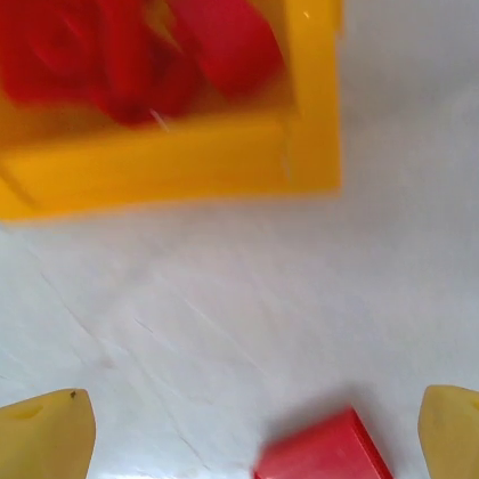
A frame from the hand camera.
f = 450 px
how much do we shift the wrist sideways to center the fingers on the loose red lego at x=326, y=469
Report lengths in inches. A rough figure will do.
Maybe 1 inch right.
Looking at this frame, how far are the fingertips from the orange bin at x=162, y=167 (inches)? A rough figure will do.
3 inches, roughly.
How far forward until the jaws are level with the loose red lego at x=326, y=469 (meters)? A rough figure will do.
Looks like 0.03 meters.
